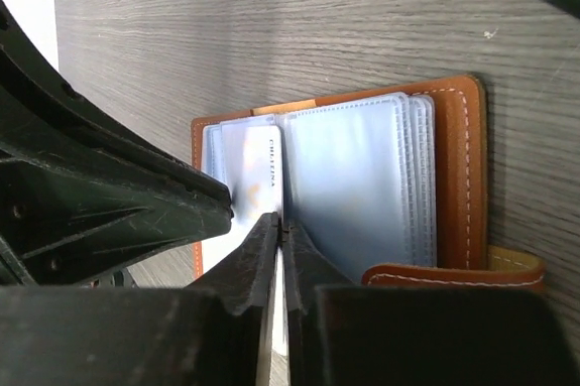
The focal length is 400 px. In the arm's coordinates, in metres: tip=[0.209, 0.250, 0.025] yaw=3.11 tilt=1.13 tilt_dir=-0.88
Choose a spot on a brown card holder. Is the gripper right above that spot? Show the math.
Brown card holder: at (456, 255)
Going straight down, the gripper lands at: (278, 224)
Gap right in the picture: about 0.067 m
Gap up in the picture: about 0.004 m
Picture right, in the arm's axes = (cos(yaw), sin(yaw)) = (cos(3.11), sin(3.11)) = (-1.000, 0.032)
Picture up, in the arm's axes = (-sin(yaw), cos(yaw)) = (-0.032, -1.000)
Move = gap right * picture right + gap up * picture up = 0.067 * (-1.000, 0.032) + 0.004 * (-0.032, -1.000) = (-0.067, -0.002) m
Goal = tip + move = (0.209, 0.250) + (-0.067, -0.002) = (0.142, 0.248) m
Length of the move = sqrt((-0.067)^2 + (-0.002)^2) = 0.067 m
Lined up (within 0.02 m)? 0.067 >= 0.02, so no
